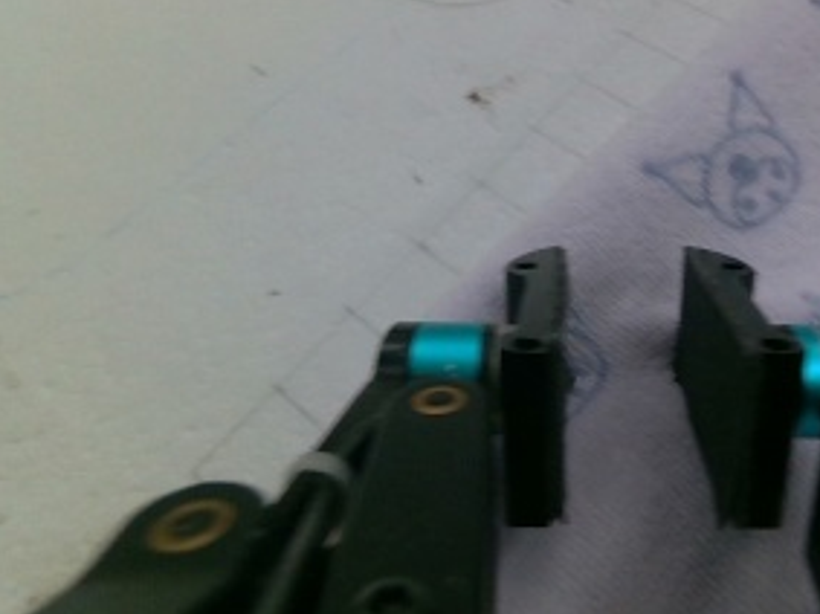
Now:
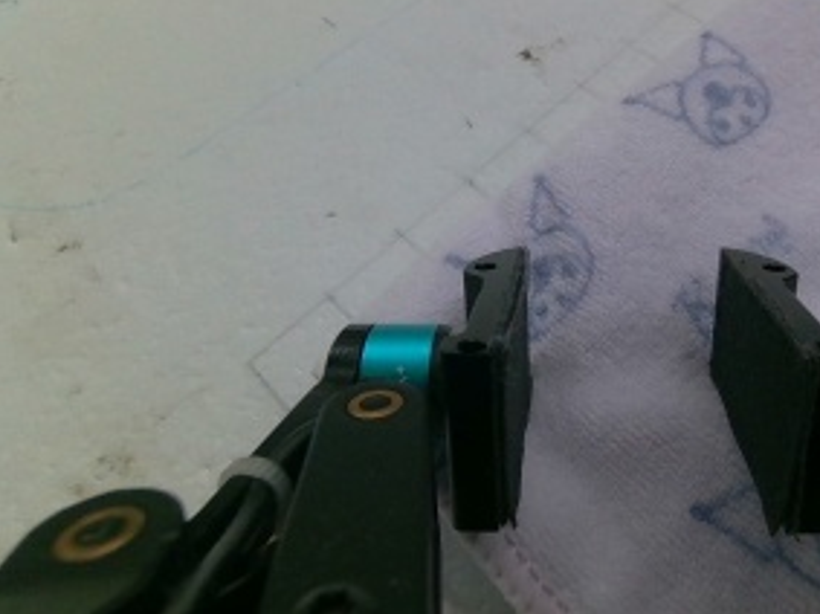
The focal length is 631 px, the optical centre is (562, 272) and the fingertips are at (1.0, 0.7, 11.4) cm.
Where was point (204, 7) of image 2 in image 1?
[120, 59]
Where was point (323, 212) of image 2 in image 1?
[265, 291]
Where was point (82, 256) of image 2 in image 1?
out of view
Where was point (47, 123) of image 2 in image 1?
out of view
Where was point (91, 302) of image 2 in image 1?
[10, 414]
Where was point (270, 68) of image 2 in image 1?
[198, 126]
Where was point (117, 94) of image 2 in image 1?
[28, 166]
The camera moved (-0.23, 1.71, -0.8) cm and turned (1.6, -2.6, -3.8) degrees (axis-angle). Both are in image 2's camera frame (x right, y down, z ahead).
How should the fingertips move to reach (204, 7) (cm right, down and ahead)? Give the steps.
In image 1: (120, 59)
Lens distortion: small
With the camera's turn undone = (120, 59) rotated by (-1.6, 2.6, 3.8) degrees = (179, 58)
Shift in y = 58 − 7 = 51 px
Pixels from centre = 58 − 272 = -214 px
Depth = (focal length × move down − pixels from centre × move ahead) ÷ shift = (631 × 1.71 − (-214) × (-0.8)) ÷ 51 = (1079.01 − 171.2) ÷ 51 = 907.81 ÷ 51 = 17.8 cm
Right of the camera ≈ -10.2 cm
Down from the camera ≈ -7.6 cm
From the fingertips = (right, down, depth) − fingertips = (-10.2, -7.6, 17.8) − (1.0, 0.7, 11.4) = (-11.2, -8.3, 6.4) cm
Between the fingers? no
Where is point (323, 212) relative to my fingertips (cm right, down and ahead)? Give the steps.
In image 1: (265, 291)
Lens distortion: small
With the camera's turn undone = (265, 291) rotated by (-1.6, 2.6, 3.8) degrees = (298, 290)
Shift in y = 290 − 212 = 78 px
Pixels from centre = 290 − 272 = 18 px
Depth = (focal length × move down − pixels from centre × move ahead) ÷ shift = (631 × 1.71 − 18 × (-0.8)) ÷ 78 = (1079.01 − (-14.4)) ÷ 78 = 1093.41 ÷ 78 = 14.0 cm
Right of the camera = (x − centre x) × depth ÷ focal length = (323 − 562) × 14.0 ÷ 631 = -5.3 cm
Down from the camera = (y − centre y) × depth ÷ focal length = (212 − 272) × 14.0 ÷ 631 = -1.3 cm
From the fingertips = (right, down, depth) − fingertips = (-5.3, -1.3, 14.0) − (1.0, 0.7, 11.4) = (-6.3, -2.0, 2.6) cm
Between the fingers? no
